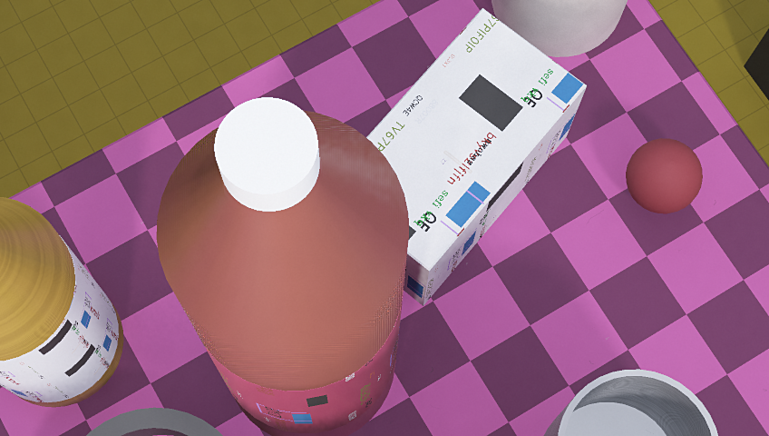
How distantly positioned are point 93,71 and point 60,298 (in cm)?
92.6

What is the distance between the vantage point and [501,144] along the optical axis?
63.2 cm

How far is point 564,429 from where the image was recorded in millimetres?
586

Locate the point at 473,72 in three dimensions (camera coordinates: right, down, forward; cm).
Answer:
(4.5, -7.3, 64.4)

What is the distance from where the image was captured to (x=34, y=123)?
1407 mm

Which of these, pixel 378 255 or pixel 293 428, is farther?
pixel 293 428

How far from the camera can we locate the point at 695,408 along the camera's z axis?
593 mm

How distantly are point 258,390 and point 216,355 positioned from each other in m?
0.032

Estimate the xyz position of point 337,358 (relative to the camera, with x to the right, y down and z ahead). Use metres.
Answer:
(-0.017, 0.051, 0.470)

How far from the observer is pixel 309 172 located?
1.225 feet

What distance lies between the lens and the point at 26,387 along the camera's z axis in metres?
0.607

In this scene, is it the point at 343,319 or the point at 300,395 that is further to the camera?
the point at 300,395

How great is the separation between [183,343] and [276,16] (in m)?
0.830

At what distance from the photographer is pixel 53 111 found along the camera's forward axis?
4.633ft

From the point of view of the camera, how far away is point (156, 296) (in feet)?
2.232

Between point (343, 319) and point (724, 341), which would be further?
point (724, 341)

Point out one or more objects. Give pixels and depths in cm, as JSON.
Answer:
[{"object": "box", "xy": [472, 142], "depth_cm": 63.3}, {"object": "ball", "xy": [664, 175], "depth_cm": 66.4}]

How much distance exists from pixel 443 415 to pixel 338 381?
0.162 m
